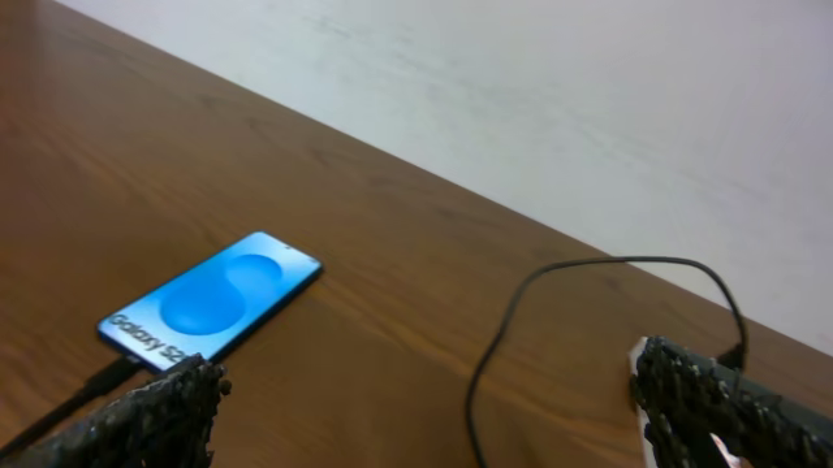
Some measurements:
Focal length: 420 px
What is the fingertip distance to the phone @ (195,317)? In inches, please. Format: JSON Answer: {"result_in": 9.8}
